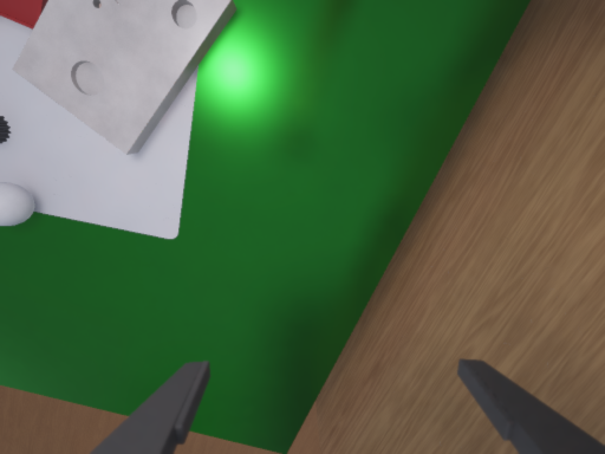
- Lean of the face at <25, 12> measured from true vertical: 90 deg
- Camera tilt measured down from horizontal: 71 deg
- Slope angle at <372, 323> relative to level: 90 deg
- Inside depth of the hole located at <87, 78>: 0.9 centimeters
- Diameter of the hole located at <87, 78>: 3.6 centimeters
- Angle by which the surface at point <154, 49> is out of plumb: 90 deg
